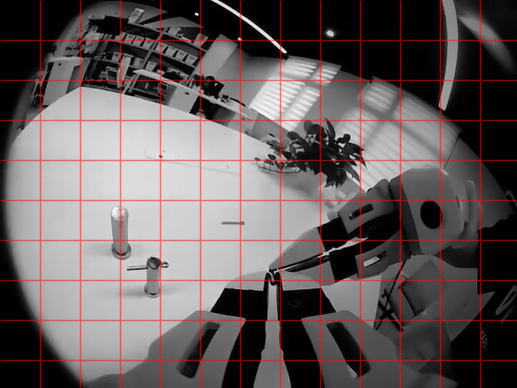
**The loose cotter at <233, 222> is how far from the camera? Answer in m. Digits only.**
0.33

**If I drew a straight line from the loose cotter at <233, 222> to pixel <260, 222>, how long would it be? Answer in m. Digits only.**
0.08

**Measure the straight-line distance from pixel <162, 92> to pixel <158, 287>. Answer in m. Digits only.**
4.49

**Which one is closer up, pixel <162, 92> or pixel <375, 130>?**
pixel <375, 130>

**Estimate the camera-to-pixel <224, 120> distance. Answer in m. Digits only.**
3.10

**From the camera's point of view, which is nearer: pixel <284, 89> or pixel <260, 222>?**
pixel <260, 222>

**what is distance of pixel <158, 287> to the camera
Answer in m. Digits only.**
0.13

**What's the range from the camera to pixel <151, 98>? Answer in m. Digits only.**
2.91

